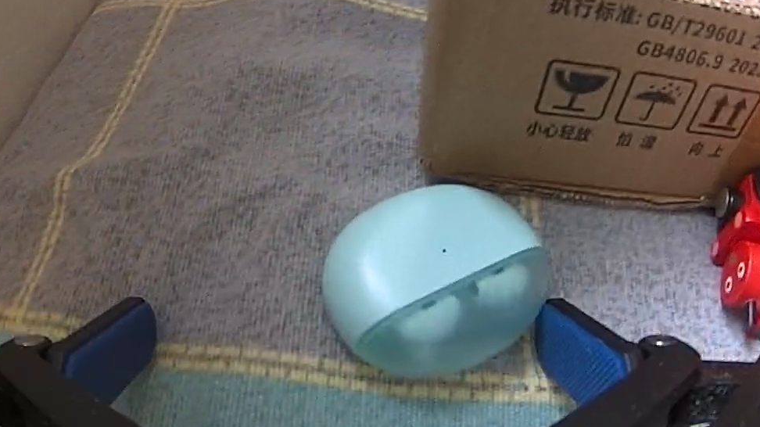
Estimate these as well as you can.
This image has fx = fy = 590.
The teal case is roughly 5.4 centimeters across.
Relative to the camera, the cardboard box sits at a depth of 14.4 centimeters.
A straight line from the teal case located at (437, 278) to the cardboard box located at (563, 77) would be 6.2 centimeters long.
From where the picture was taken, the teal case is about 13.1 centimeters away.
